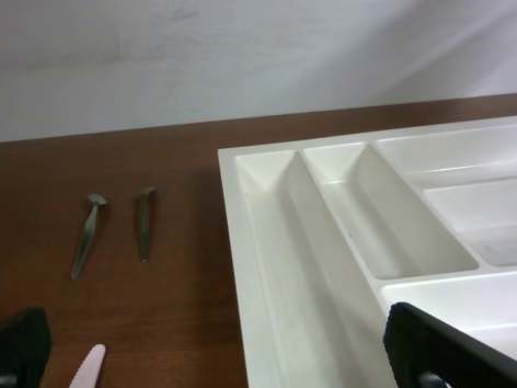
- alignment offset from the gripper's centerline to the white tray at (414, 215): 0.176 m right; 0.083 m down
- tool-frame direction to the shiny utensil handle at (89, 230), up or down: Down
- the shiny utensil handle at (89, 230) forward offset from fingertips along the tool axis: 0.267 m
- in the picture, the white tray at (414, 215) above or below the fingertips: Above
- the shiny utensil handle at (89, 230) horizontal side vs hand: Left
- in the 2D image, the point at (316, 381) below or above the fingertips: Below
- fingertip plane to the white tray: 0.212 m
